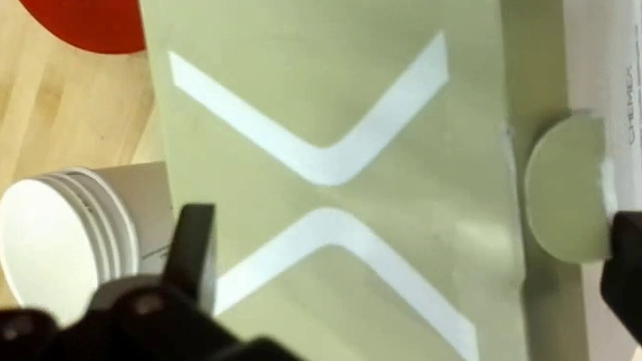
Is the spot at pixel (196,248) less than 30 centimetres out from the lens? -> yes
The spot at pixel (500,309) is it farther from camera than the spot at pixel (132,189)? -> no
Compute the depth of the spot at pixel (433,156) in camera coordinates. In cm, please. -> 15.8 centimetres
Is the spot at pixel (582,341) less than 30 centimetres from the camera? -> yes
